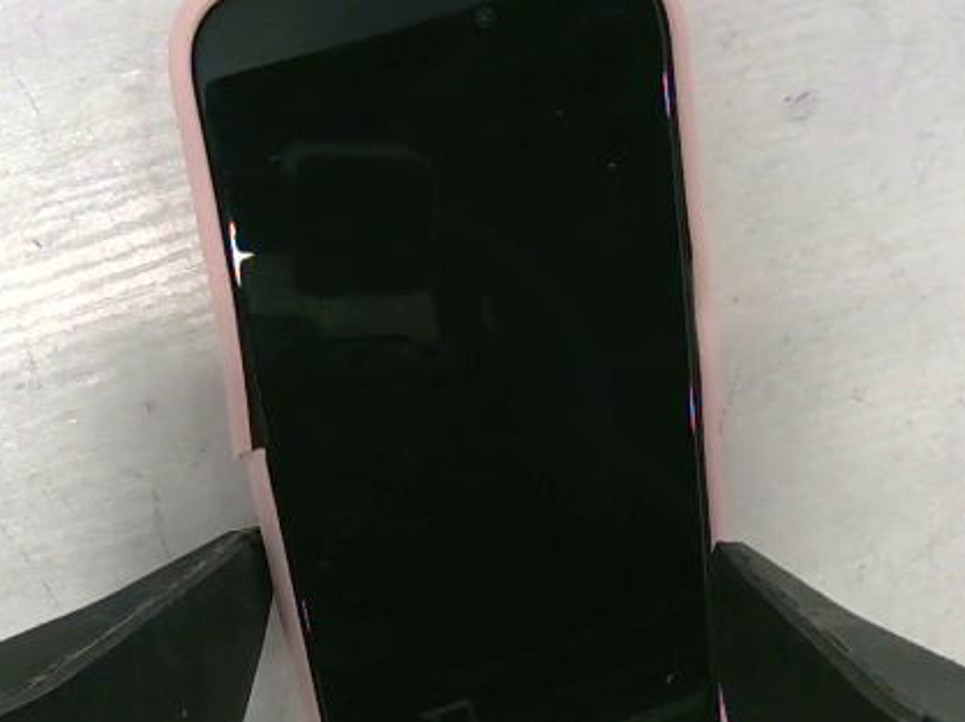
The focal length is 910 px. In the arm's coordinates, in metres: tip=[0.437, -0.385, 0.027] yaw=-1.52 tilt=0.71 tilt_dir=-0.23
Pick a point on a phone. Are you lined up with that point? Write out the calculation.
Phone: at (462, 351)
Spot straight below the gripper: (480, 551)
Error right in the picture ≈ -0.003 m
Error up in the picture ≈ 0.033 m
Picture right, in the arm's axes = (cos(yaw), sin(yaw)) = (cos(-1.52), sin(-1.52)) = (0.051, -0.999)
Picture up, in the arm's axes = (-sin(yaw), cos(yaw)) = (0.999, 0.051)
Move = error right × picture right + error up × picture up = -0.003 × (0.051, -0.999) + 0.033 × (0.999, 0.051) = (0.033, 0.005) m
Target = tip + move = (0.437, -0.385) + (0.033, 0.005) = (0.470, -0.380) m
Length of the move = √(0.033² + 0.005²) = 0.033 m
Lined up (within 0.02 m)? 0.033 ≥ 0.02, so no
